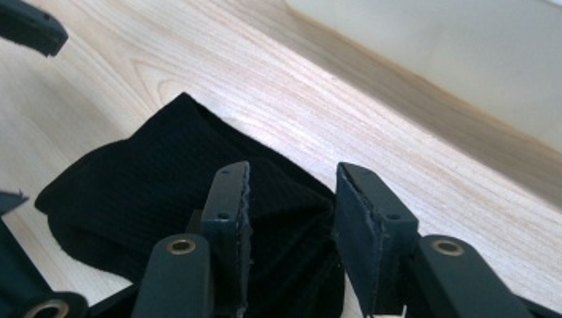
I'd like the distance from the camera to the surface at 332,10. I need it in cm. Answer in JSON. -> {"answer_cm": 18.6}
The surface at 426,169 to the surface at 27,64, how far in cm? Answer in JSON. -> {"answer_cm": 27.7}
How far off is the surface at 426,169 from whoever took this picture in cm? Answer in JSON. -> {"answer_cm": 17.2}
What distance separates the surface at 169,275 from the surface at 534,291 in cm? Answer in JSON. -> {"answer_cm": 15.5}
does the camera sit more than 10 cm from the surface at 108,96
Answer in JSON. -> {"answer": true}
Depth order question: does the surface at 169,275 come after the surface at 534,291 going away from the camera? Answer in JSON. -> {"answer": false}
Tell me the distance from the viewpoint to the surface at 181,69. I need it in cm. Answer in JSON. -> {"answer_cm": 21.9}
How far away does the surface at 27,64 sit from the point where this was shot in cm? Answer in JSON. -> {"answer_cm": 24.4}
